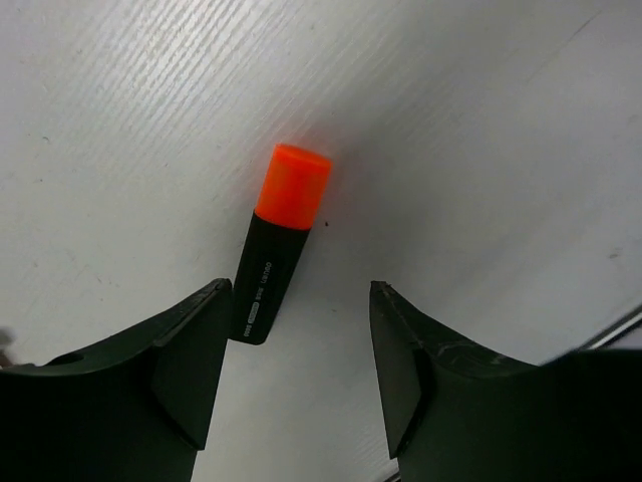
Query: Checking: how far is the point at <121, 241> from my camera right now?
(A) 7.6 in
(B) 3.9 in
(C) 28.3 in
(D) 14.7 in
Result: (A)
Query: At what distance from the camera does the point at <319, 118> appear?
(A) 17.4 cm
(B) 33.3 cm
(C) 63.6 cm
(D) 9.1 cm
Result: (A)
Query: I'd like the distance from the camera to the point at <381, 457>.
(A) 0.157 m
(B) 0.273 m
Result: (B)
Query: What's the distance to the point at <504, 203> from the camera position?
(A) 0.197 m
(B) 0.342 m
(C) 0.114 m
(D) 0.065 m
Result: (A)
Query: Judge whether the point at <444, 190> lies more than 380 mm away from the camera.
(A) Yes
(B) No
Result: (B)
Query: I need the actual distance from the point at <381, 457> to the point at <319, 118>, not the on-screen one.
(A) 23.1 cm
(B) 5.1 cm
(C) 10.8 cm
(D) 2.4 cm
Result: (A)
